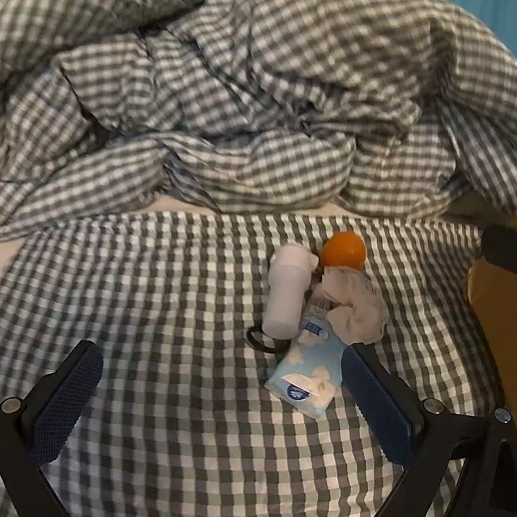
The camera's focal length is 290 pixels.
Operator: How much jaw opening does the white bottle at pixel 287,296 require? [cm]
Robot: 3.5 centimetres
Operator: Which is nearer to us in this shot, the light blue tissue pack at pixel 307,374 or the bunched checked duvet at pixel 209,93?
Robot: the light blue tissue pack
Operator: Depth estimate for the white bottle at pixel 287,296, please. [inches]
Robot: 10.3 inches
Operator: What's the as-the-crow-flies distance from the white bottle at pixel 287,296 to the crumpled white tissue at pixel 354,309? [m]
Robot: 0.063 metres
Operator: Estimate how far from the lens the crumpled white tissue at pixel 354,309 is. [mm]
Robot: 236 millimetres
